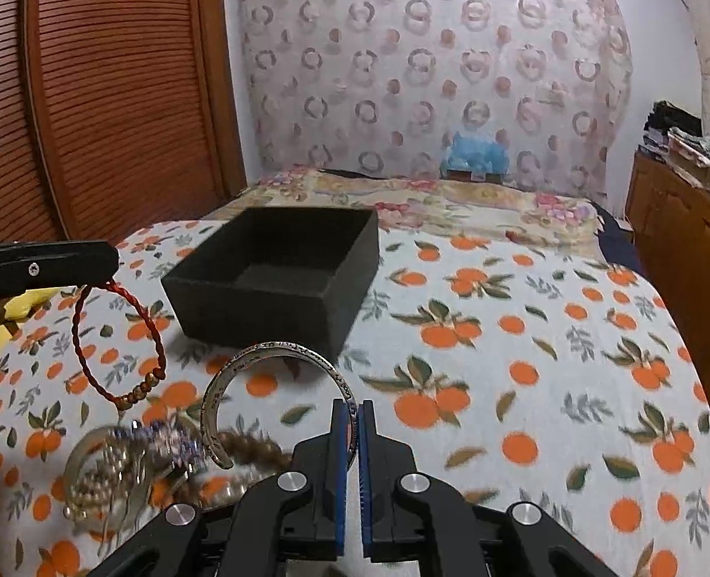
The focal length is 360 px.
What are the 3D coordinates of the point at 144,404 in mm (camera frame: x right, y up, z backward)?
(-145, -76, -204)

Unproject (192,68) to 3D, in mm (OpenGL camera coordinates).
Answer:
(-603, 852, -1060)

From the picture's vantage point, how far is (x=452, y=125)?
6.112 ft

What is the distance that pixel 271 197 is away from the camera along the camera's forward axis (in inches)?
51.61

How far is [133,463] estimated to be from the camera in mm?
153

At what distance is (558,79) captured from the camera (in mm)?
1475

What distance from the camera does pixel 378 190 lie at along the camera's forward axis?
1.37 meters

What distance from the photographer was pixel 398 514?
0.222 feet

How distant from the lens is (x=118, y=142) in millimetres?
843

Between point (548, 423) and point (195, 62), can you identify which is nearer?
point (548, 423)

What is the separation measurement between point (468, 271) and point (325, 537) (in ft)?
0.92

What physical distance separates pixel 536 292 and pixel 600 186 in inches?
78.26

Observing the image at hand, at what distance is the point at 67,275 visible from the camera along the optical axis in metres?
0.11

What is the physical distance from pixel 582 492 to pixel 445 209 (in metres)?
1.14

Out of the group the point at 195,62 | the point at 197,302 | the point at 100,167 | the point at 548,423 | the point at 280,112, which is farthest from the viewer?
the point at 280,112

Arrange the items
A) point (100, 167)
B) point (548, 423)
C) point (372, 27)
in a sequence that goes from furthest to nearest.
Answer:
point (372, 27), point (100, 167), point (548, 423)

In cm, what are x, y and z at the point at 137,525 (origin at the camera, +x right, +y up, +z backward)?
(-11.7, -12.3, -13.2)

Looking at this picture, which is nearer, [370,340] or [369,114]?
[370,340]

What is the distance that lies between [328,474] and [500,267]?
281 mm

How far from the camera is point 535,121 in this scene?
1.67 meters

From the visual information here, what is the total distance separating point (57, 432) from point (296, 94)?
7.371 feet

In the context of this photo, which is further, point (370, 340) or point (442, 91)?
point (442, 91)

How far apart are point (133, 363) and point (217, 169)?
1.30m
